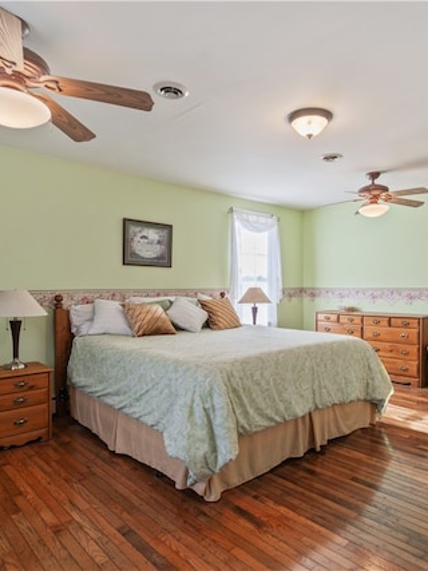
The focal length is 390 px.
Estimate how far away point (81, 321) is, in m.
3.543
